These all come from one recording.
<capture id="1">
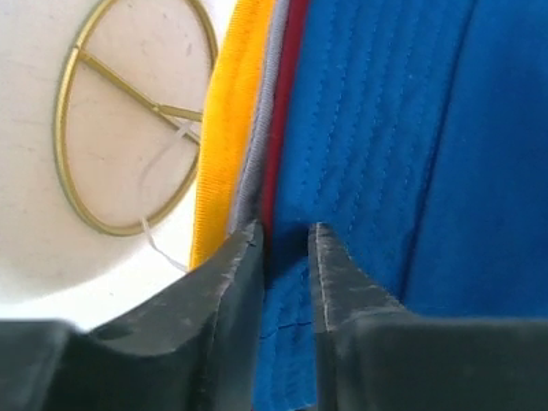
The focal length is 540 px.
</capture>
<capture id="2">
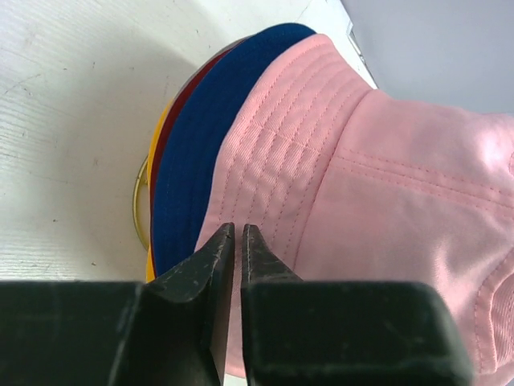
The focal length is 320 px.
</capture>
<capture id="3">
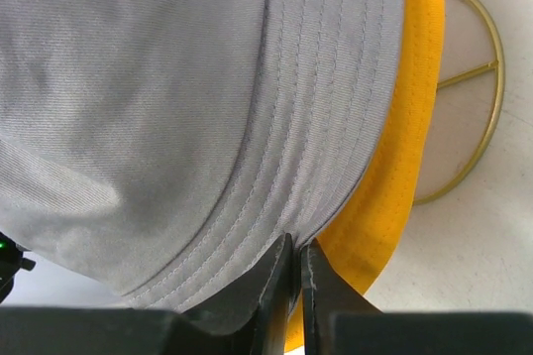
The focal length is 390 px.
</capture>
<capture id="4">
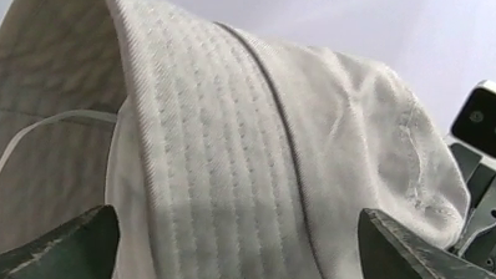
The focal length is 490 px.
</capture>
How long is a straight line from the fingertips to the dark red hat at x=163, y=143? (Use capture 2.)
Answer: 0.064 m in a straight line.
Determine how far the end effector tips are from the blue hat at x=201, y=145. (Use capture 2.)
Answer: The blue hat at x=201, y=145 is 0.048 m away.
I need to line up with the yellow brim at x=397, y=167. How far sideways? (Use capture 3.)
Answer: Approximately 0.037 m to the right.
